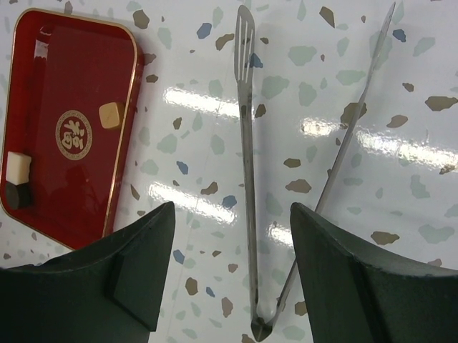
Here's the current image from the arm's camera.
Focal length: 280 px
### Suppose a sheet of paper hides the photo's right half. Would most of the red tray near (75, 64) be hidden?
no

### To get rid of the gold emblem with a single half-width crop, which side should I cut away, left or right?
left

